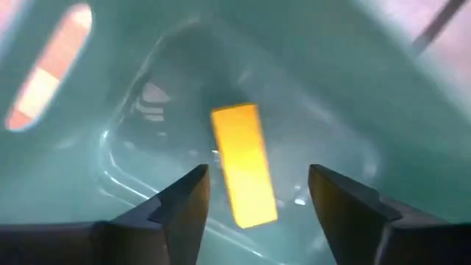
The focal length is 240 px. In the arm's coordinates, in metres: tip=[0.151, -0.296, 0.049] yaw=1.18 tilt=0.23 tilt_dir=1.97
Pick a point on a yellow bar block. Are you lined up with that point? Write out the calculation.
Yellow bar block: at (245, 165)
Where the gripper would land: (250, 155)
Gap right in the picture ≈ -0.003 m
Gap up in the picture ≈ -0.007 m
Picture right, in the arm's axes = (cos(yaw), sin(yaw)) = (cos(1.18), sin(1.18)) = (0.381, 0.925)
Picture up, in the arm's axes = (-sin(yaw), cos(yaw)) = (-0.925, 0.381)
Move = gap right × picture right + gap up × picture up = -0.003 × (0.381, 0.925) + (-0.007) × (-0.925, 0.381) = (0.005, -0.005) m
Goal = tip + move = (0.151, -0.296) + (0.005, -0.005) = (0.156, -0.301) m
Distance to move = √(0.005² + (-0.005)²) = 0.007 m
Lined up (within 0.02 m)? 0.007 < 0.02, so yes
